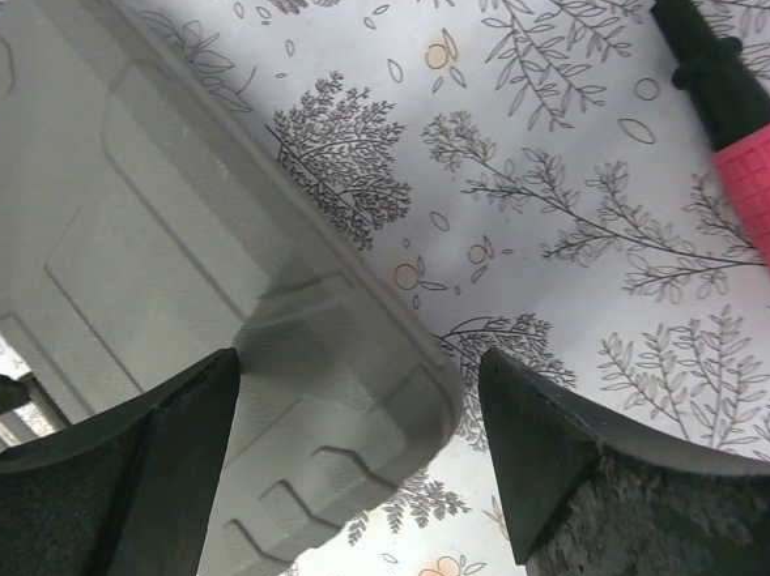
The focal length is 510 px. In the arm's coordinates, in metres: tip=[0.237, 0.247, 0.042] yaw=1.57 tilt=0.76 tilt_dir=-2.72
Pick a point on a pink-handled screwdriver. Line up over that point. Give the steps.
Pink-handled screwdriver: at (735, 106)
Spot straight below the gripper: (357, 358)
Error right in the picture: about 0.092 m
Error up in the picture: about 0.068 m
Picture right, in the arm's axes = (cos(yaw), sin(yaw)) = (cos(1.57), sin(1.57)) = (0.001, 1.000)
Picture up, in the arm's axes = (-sin(yaw), cos(yaw)) = (-1.000, 0.001)
Move = error right * picture right + error up * picture up = 0.092 * (0.001, 1.000) + 0.068 * (-1.000, 0.001) = (-0.068, 0.092) m
New position = tip + move = (0.237, 0.247) + (-0.068, 0.092) = (0.169, 0.339) m
Distance to move = sqrt((-0.068)^2 + 0.092^2) = 0.114 m
Lined up before the move (within 0.02 m)? 0.114 >= 0.02, so no
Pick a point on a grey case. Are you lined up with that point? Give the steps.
Grey case: at (133, 239)
Spot straight below the gripper: (357, 358)
Error right in the picture: about -0.070 m
Error up in the picture: about 0.034 m
Picture right, in the arm's axes = (cos(yaw), sin(yaw)) = (cos(1.57), sin(1.57)) = (0.001, 1.000)
Picture up, in the arm's axes = (-sin(yaw), cos(yaw)) = (-1.000, 0.001)
Move = error right * picture right + error up * picture up = -0.070 * (0.001, 1.000) + 0.034 * (-1.000, 0.001) = (-0.034, -0.070) m
New position = tip + move = (0.237, 0.247) + (-0.034, -0.070) = (0.203, 0.177) m
Distance to move = sqrt((-0.034)^2 + (-0.070)^2) = 0.078 m
Lined up (within 0.02 m)? 0.078 >= 0.02, so no
